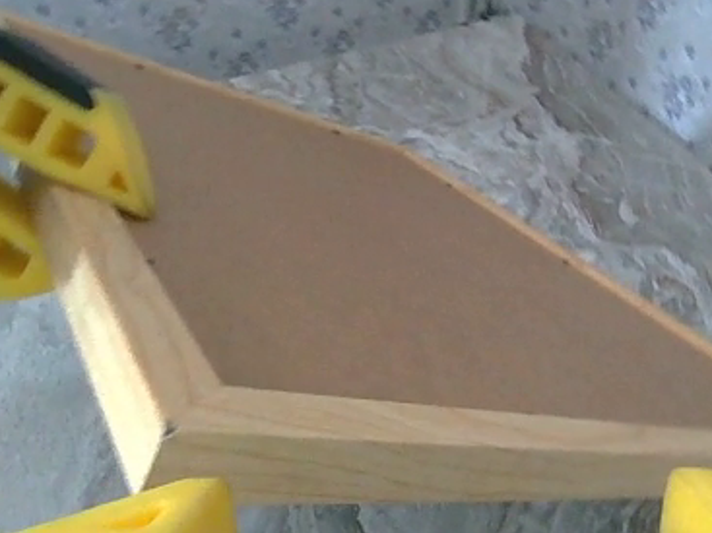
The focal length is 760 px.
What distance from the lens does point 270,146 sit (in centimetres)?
37.4

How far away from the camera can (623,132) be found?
677 mm

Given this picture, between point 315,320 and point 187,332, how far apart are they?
53 millimetres

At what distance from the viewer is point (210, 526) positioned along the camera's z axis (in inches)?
3.51

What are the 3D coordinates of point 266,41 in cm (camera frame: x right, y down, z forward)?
(-9.6, -24.5, 82.7)

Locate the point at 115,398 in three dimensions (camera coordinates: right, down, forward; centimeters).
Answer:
(-4.3, 2.3, 14.3)

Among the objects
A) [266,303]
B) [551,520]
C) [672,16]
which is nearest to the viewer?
[266,303]

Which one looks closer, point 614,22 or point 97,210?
point 97,210

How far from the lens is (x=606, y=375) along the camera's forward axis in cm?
26.2

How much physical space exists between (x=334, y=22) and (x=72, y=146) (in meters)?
0.677

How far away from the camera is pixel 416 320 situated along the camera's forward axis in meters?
0.237

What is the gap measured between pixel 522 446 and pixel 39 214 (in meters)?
0.139

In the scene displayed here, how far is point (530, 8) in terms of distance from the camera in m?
0.828

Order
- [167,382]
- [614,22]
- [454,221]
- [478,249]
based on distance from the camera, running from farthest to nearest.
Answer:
[614,22] → [454,221] → [478,249] → [167,382]

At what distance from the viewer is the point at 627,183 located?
24.68 inches

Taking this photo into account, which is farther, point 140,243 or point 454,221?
point 454,221

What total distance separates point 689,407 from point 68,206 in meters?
0.213

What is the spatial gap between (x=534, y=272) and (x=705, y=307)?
0.771 feet

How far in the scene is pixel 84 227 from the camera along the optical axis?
0.193 m

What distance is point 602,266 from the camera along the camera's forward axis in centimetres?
56.0

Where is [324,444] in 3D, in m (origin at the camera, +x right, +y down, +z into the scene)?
(-0.005, 0.032, 0.141)

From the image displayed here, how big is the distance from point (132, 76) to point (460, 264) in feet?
0.629

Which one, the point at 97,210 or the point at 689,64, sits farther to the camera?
the point at 689,64
